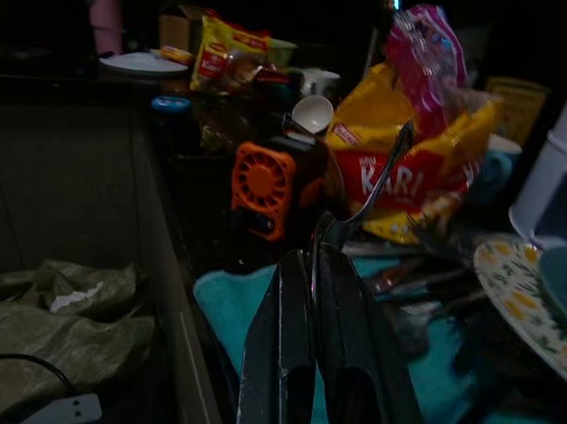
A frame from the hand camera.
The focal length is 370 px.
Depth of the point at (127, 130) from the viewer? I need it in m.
around 0.881 metres
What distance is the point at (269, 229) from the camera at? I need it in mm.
around 335 millimetres
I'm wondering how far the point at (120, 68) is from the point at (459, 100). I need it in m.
around 0.769 metres
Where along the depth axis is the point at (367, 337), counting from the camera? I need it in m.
around 0.072 metres
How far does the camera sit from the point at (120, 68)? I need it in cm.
around 83.2 centimetres
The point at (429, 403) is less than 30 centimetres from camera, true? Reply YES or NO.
YES
